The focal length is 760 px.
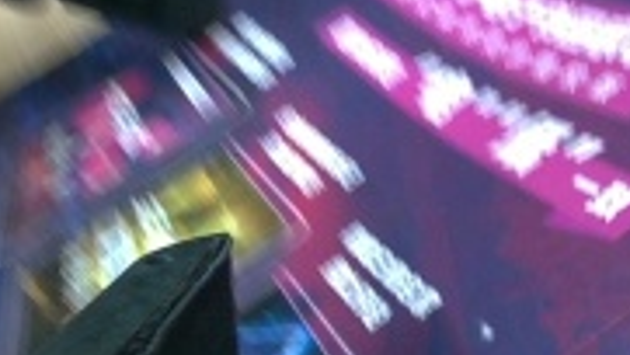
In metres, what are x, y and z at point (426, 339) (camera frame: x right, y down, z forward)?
(0.018, 0.027, 0.121)

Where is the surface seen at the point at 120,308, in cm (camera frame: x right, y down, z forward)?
(-1.9, 1.3, 8.0)

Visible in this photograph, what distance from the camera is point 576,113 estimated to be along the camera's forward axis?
0.138 m

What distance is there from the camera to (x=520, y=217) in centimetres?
12.8

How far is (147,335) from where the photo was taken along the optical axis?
0.250 ft

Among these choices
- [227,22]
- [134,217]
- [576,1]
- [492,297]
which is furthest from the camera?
[227,22]

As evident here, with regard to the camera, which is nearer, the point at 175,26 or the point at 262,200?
the point at 262,200

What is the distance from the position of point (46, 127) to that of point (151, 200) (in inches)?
2.16

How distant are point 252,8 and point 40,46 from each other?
148 millimetres

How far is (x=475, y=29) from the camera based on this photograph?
0.168 metres

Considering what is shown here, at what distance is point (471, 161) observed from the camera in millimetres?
143

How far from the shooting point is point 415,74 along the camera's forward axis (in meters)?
0.167

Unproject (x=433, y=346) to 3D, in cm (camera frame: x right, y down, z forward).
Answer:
(1.9, 2.7, 12.0)

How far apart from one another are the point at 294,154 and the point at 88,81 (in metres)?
0.083

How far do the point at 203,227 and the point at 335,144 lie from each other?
0.110 ft

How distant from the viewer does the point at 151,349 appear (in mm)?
75

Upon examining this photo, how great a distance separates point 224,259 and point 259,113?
0.313 ft

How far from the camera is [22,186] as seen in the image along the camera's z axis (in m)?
0.207

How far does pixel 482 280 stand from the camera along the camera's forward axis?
4.86 inches

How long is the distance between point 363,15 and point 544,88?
0.058 m

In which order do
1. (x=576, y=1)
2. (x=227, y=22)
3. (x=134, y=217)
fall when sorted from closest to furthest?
(x=576, y=1) < (x=134, y=217) < (x=227, y=22)

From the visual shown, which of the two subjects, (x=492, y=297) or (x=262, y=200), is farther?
(x=262, y=200)

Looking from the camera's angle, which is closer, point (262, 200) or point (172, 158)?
point (262, 200)
